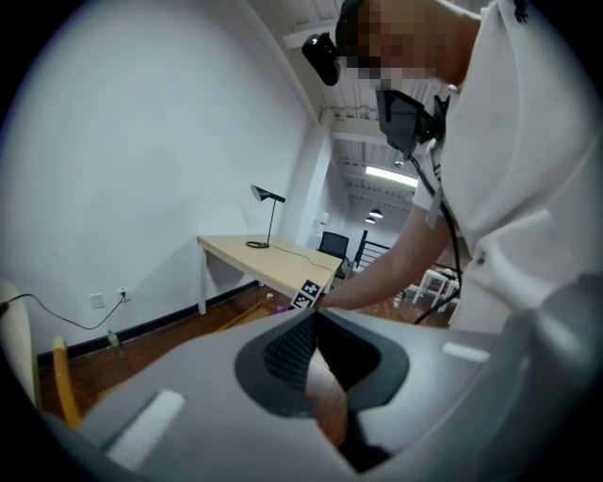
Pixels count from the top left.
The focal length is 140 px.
- Can you tell me whether the spot at pixel <334, 153> or the spot at pixel <339, 177> is closer to the camera?
- The spot at pixel <334, 153>, it seems.
- distance from camera to the spot at pixel <366, 125>, in feet? Roughly is fine.
- The spot at pixel <366, 125> sits about 6 ft away.
- Which one is deeper in the image, the spot at pixel <391, 155> or the spot at pixel <290, 129>?
- The spot at pixel <391, 155> is more distant.
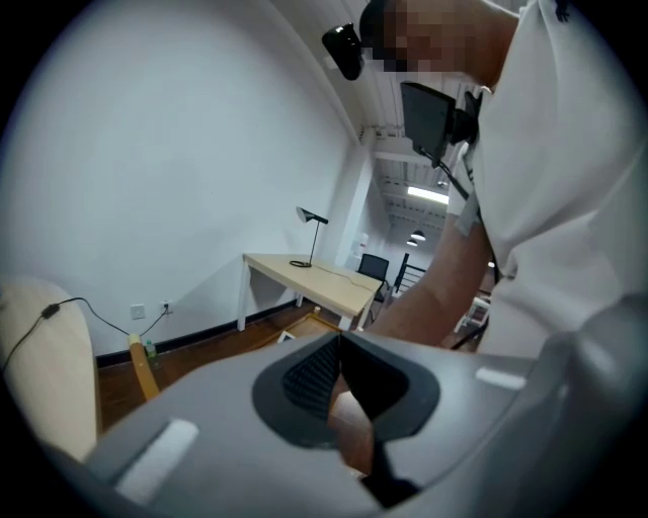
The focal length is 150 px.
- Can you tell me whether the spot at pixel <347, 154> or the spot at pixel <313, 325> is closer to the camera?
- The spot at pixel <313, 325>, it seems.
- distance from camera to the spot at pixel <358, 174>, in feet? Roughly is fine.
- The spot at pixel <358, 174> sits about 6 ft away.
- Which one is deeper in the image, the spot at pixel <256, 235> or the spot at pixel <220, 275>?
- The spot at pixel <256, 235> is more distant.
